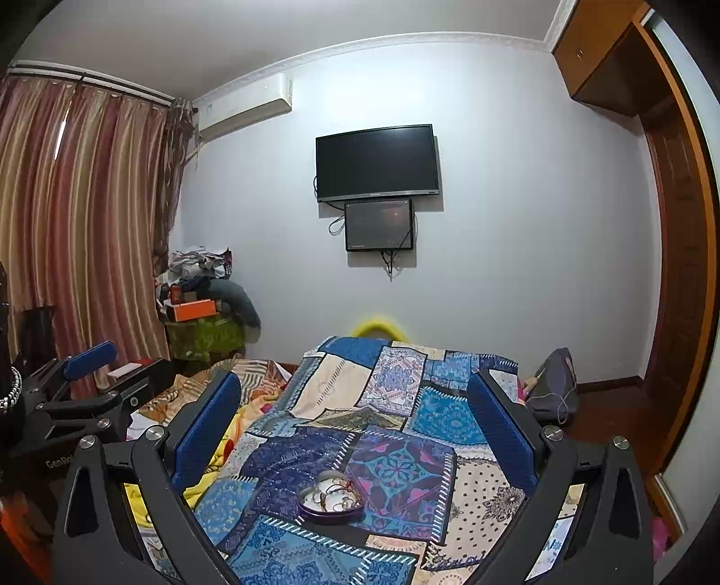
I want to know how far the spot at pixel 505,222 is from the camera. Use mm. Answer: 1389 millimetres
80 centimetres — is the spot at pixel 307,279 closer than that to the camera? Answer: no
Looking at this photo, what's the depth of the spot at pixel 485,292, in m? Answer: 1.497 metres
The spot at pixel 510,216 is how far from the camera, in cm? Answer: 137.5 centimetres
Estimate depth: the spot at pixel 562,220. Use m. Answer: 1.268 metres
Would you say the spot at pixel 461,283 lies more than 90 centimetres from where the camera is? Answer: yes
